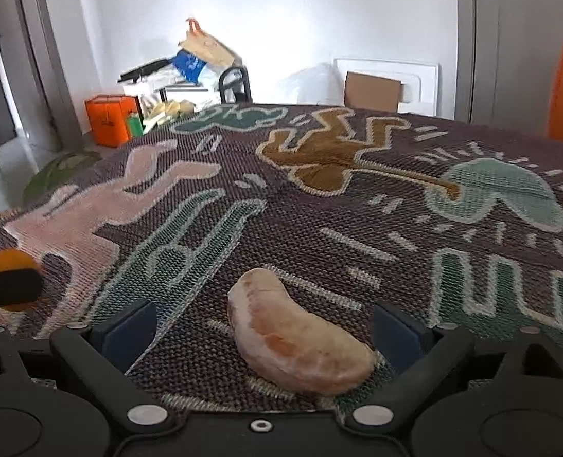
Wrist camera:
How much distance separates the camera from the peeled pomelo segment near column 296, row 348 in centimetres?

16.3 cm

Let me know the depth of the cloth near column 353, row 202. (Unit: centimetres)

27.7 cm

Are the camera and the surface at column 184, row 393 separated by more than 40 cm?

No

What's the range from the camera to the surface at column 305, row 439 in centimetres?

5.3 cm

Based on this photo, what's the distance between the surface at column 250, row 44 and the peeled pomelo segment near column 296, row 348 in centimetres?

177.9 cm

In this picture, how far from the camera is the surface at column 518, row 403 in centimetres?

5.5 cm

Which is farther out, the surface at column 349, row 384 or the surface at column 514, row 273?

The surface at column 514, row 273

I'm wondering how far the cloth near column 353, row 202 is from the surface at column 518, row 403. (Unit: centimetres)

22.9 cm

